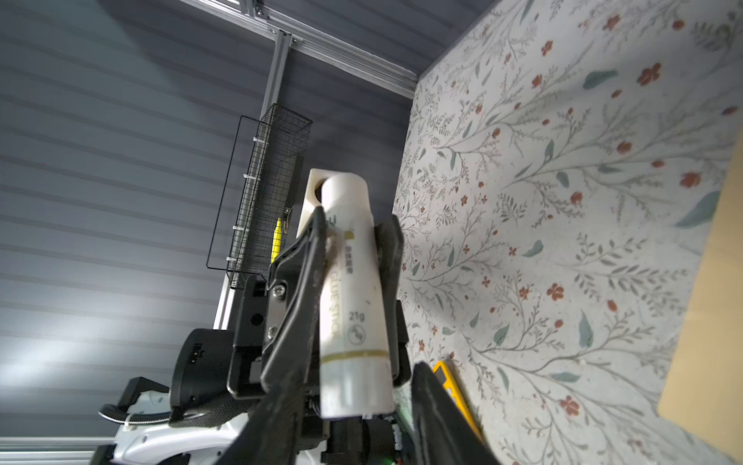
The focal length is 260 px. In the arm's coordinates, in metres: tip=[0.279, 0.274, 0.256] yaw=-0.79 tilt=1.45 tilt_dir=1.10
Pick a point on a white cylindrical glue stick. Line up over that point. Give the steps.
White cylindrical glue stick: pixel (354, 346)
Where the gripper would land: (355, 375)
Gap right in the image ≈ 0.011 m
Gap up in the image ≈ 0.006 m
Image right, in the arm's axes = (cos(yaw), sin(yaw)) = (cos(-0.79), sin(-0.79)) = (0.704, -0.710)
Image up, in the arm's axes = (-sin(yaw), cos(yaw)) = (0.710, 0.704)
Move = gap right · image right + gap up · image up = 0.011 · (0.704, -0.710) + 0.006 · (0.710, 0.704) = (0.012, -0.004) m
New position = tip + move = (0.279, 0.274) + (0.012, -0.004) = (0.291, 0.270) m
Length of the move = √(0.012² + (-0.004)²) = 0.013 m
Already lined up (within 0.02 m)? 0.013 < 0.02, so yes
